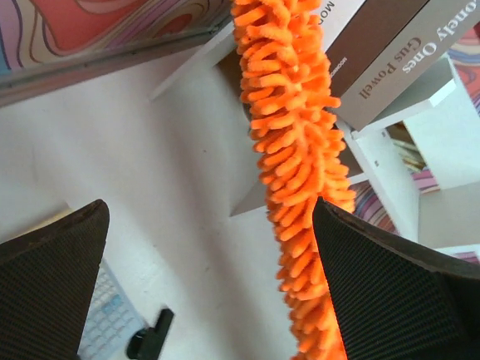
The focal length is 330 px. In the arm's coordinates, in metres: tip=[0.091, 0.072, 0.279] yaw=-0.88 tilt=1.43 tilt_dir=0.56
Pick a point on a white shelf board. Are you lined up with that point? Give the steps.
White shelf board: pixel (434, 85)
Spot straight below the gripper: (28, 281)
Error right in the image ≈ 0.260 m
Error up in the image ≈ 0.187 m
Image right, in the arm's axes = (cos(yaw), sin(yaw)) = (cos(-0.88), sin(-0.88)) = (0.637, -0.771)
Image up, in the arm's axes = (-sin(yaw), cos(yaw)) = (0.771, 0.637)
Move = error right * image right + error up * image up = 0.260 * (0.637, -0.771) + 0.187 * (0.771, 0.637) = (0.310, -0.081) m
Goal = tip + move = (0.091, 0.072) + (0.310, -0.081) = (0.401, -0.009) m
Distance to move = sqrt(0.310^2 + (-0.081)^2) = 0.320 m
Lined up (within 0.02 m)? 0.320 >= 0.02, so no
